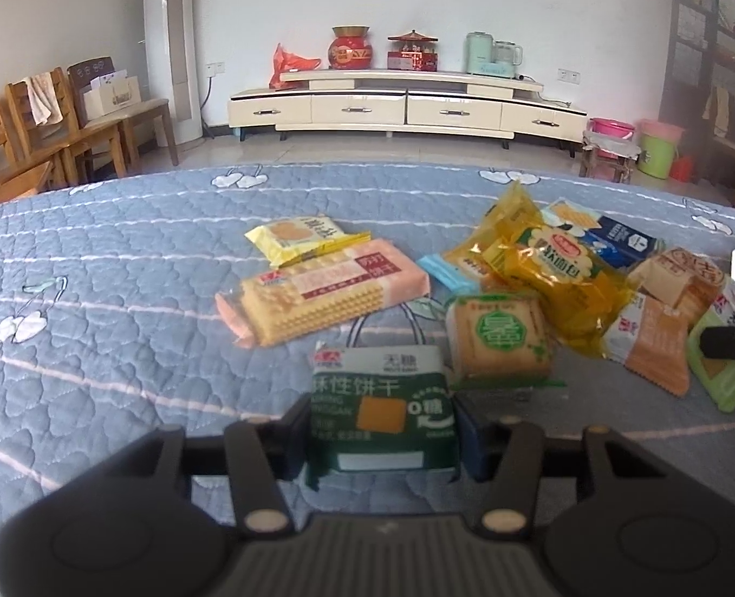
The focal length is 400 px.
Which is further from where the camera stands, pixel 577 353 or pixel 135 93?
pixel 135 93

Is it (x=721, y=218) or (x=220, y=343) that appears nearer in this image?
(x=220, y=343)

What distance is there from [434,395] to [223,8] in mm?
3050

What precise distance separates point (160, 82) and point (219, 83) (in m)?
0.46

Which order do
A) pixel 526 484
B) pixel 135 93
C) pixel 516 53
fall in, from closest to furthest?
pixel 526 484 < pixel 135 93 < pixel 516 53

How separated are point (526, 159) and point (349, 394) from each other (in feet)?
7.94

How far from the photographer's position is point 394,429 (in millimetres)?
120

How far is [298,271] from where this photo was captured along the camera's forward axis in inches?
9.62

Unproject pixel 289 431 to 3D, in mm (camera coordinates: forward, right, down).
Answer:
(104, -21, 36)

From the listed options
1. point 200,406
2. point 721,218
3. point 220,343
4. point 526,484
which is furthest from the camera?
point 721,218

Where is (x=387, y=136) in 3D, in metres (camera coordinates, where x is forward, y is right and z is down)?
(2.481, 0.121, -1.050)

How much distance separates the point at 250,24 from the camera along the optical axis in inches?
87.07

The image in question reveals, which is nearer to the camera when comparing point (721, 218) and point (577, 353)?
point (577, 353)

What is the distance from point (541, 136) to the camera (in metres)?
2.23

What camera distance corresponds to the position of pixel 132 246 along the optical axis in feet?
1.06

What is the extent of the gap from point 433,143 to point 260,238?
232.7 cm

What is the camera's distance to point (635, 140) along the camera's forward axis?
224.3 centimetres

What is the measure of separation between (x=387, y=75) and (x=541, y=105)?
95.8 centimetres

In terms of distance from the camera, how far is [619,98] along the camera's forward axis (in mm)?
2165

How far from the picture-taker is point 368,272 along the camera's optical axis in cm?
24.0

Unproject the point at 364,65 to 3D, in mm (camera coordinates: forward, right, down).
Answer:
(2225, -37, -1450)

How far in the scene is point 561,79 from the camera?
219.2cm

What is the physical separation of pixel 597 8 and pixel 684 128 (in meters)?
1.10
